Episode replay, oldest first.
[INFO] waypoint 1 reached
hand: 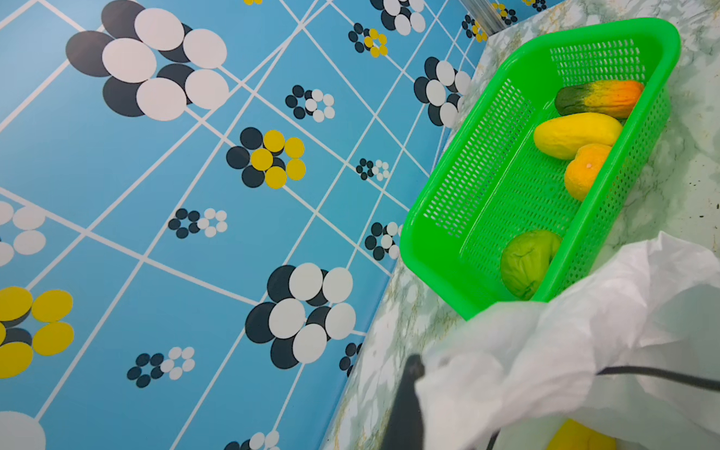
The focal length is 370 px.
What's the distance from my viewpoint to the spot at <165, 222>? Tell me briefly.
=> Depth: 0.547m.
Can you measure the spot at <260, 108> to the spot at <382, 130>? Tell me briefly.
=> Roughly 0.225m.
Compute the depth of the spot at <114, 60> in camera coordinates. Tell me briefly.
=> Looks like 0.508m.
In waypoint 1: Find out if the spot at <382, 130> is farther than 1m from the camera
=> Nope
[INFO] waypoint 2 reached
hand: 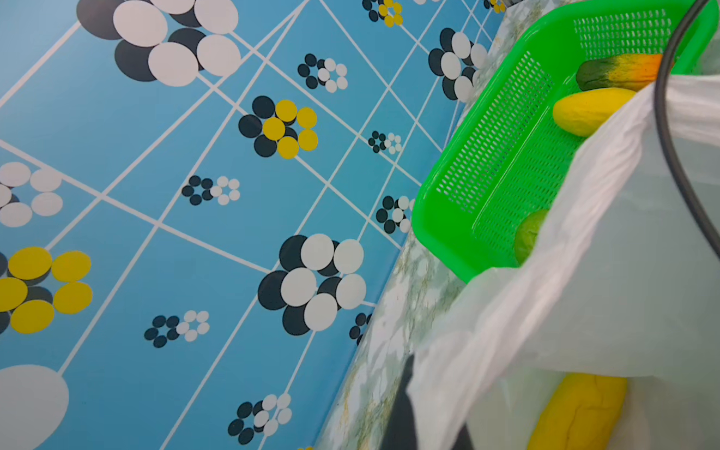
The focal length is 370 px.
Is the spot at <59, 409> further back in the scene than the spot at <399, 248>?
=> Nope
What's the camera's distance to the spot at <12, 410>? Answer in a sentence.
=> It's 0.498m away.
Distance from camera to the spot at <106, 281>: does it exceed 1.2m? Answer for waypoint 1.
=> Nope
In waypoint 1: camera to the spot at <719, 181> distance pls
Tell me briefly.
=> Somewhere near 0.302m.
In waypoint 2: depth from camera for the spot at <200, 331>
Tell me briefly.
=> Maybe 0.571m.
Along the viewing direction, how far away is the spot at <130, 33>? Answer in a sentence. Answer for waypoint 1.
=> It's roughly 0.512m from the lens.
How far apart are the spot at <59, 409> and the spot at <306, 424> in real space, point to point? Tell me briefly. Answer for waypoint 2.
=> Straight line: 0.304m.
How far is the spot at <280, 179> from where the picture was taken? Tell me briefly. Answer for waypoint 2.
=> Approximately 0.595m.
